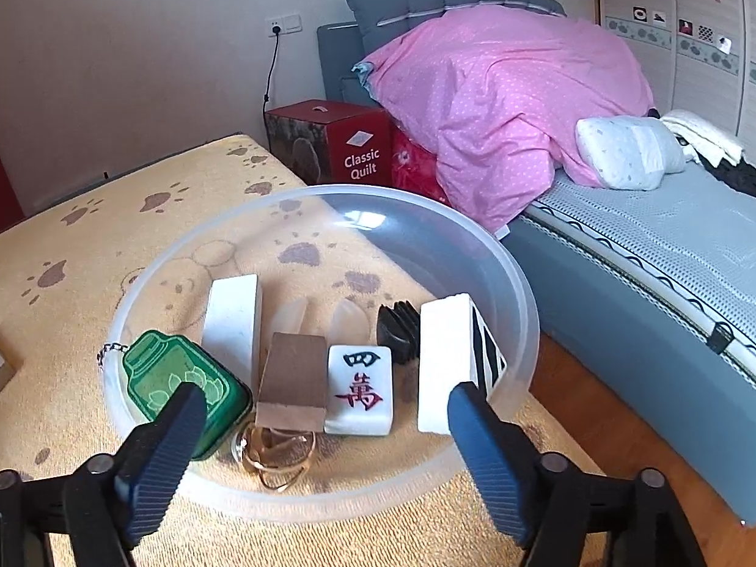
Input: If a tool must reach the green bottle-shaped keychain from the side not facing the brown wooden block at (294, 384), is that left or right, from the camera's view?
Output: left
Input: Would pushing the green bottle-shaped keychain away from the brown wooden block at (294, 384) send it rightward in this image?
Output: no
